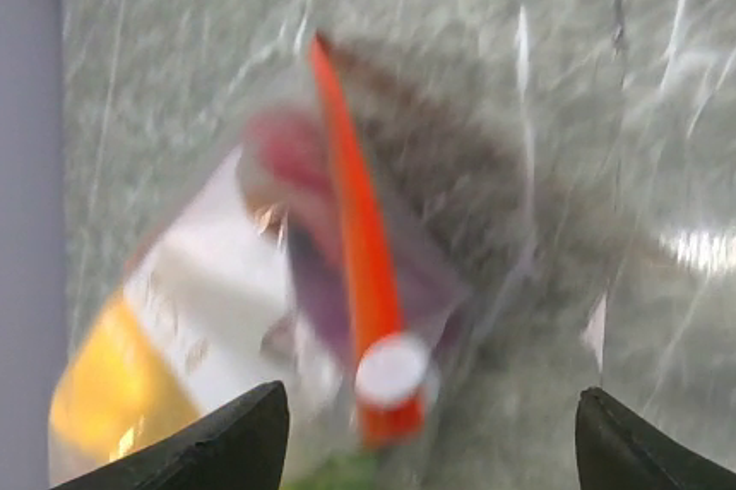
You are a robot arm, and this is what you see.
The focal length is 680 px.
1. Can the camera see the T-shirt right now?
no
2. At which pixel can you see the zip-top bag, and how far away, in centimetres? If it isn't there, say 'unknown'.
column 201, row 297, 18.4 centimetres
